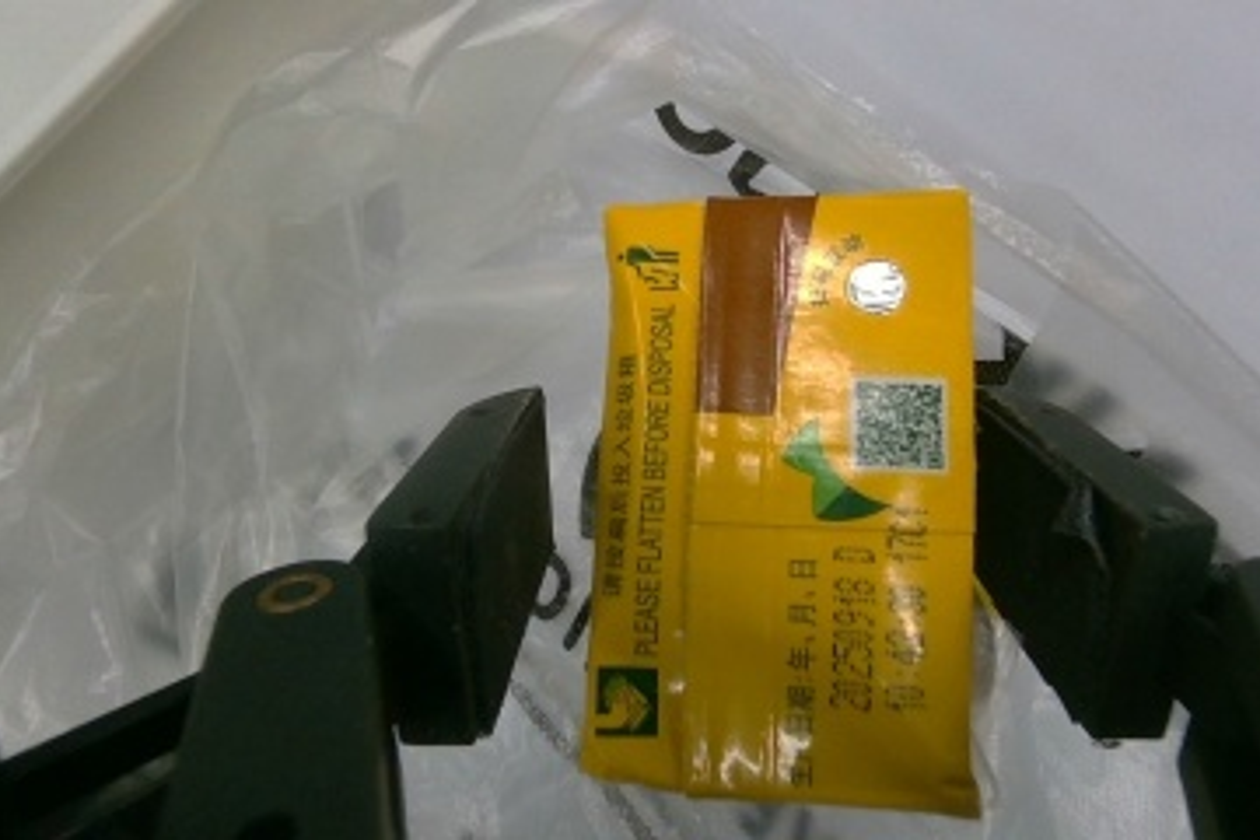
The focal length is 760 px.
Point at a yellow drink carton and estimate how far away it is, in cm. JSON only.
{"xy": [785, 351], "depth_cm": 8.1}
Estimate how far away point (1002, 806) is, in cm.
16.6
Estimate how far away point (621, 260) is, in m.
0.09
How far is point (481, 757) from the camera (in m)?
0.18
